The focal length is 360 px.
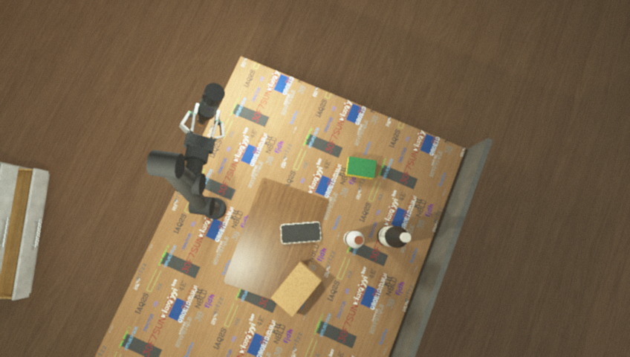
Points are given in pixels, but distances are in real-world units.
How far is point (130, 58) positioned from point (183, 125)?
5.054 feet

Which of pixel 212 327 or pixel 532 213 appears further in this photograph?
pixel 532 213

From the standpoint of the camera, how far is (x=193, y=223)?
4.696 feet

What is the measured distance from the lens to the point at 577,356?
6.780ft

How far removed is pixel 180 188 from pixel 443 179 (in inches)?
39.79

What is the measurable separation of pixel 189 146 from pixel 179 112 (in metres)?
1.286

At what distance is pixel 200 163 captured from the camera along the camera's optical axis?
109.4 centimetres

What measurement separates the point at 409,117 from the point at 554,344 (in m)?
1.565

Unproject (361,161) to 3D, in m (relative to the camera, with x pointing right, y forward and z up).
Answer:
(0.186, 1.437, 0.070)

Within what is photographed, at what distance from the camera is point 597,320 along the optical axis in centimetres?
209.7

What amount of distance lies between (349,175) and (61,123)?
191.5 centimetres

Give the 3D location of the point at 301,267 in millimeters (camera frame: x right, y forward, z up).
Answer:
(-48, 1330, -329)

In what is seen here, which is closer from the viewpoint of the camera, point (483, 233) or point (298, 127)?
point (298, 127)

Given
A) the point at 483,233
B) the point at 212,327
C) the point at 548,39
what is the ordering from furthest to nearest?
the point at 548,39 > the point at 483,233 > the point at 212,327

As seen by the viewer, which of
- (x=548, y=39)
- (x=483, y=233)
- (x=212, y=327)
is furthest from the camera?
(x=548, y=39)

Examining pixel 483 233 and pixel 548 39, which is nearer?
pixel 483 233

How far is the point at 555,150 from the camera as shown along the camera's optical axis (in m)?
2.243

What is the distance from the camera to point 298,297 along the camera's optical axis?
1.314 m

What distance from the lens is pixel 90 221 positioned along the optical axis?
84.47 inches

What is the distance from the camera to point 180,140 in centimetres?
222.4

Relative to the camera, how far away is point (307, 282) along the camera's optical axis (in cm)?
132.2

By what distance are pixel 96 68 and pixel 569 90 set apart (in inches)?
119.14

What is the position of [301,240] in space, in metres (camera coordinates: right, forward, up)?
(-0.051, 1.416, -0.244)
